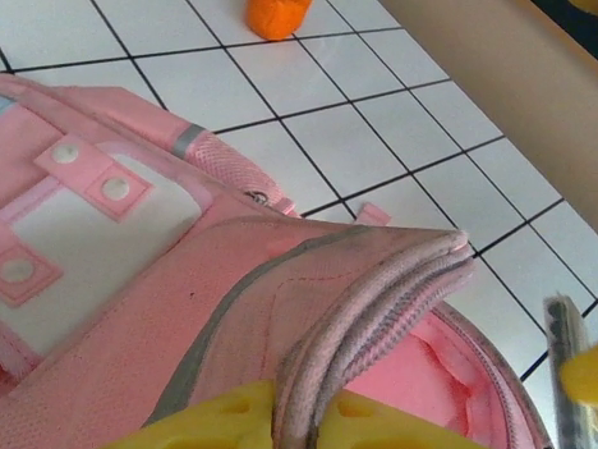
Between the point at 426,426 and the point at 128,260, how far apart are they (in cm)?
18.3

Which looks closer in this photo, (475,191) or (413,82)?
(475,191)

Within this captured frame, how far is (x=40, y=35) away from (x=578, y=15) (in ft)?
1.857

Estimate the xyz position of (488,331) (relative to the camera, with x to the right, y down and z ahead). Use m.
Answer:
(0.157, 0.089, 0.423)

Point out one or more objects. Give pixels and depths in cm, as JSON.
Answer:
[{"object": "bag", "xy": [65, 299], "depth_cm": 20.6}]

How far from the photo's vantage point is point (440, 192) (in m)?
0.506

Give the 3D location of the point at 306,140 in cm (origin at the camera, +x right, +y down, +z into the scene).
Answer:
(0.6, -7.8, 46.8)

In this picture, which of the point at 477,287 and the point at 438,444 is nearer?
the point at 438,444

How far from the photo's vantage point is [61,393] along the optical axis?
0.567 ft

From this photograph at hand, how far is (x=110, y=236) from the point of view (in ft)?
0.761

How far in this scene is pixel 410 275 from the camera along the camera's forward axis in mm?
87

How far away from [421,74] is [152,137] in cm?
42.0

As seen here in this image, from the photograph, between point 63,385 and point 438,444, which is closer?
point 438,444

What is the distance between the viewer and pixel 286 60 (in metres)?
0.529

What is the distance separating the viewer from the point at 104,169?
0.825 feet

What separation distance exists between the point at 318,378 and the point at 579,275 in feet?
1.732

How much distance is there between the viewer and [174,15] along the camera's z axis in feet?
1.623

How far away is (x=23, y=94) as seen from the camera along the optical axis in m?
0.274
